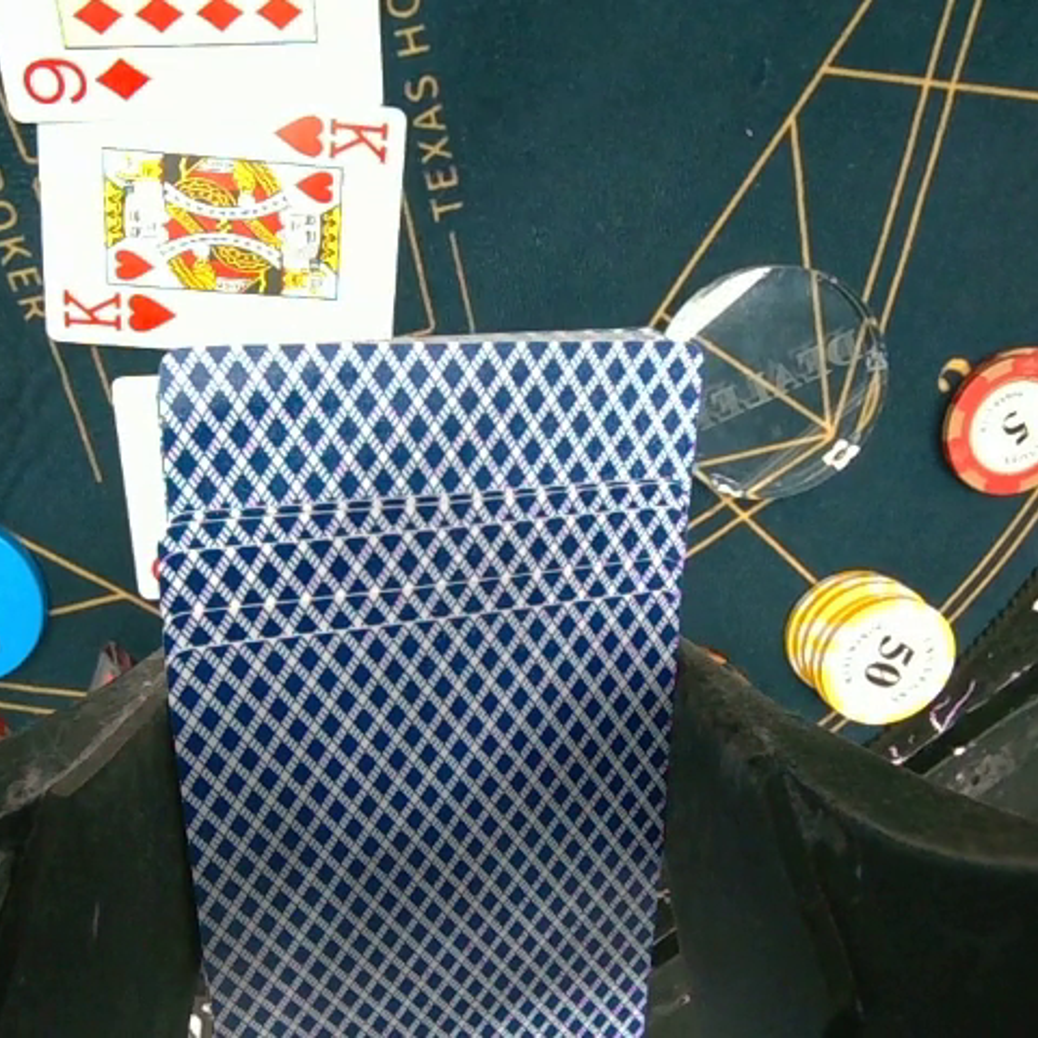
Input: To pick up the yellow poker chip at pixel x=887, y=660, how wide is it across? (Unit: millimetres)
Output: 40
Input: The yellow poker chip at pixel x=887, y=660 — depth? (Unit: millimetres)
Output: 270
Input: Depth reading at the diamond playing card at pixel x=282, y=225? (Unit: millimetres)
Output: 235
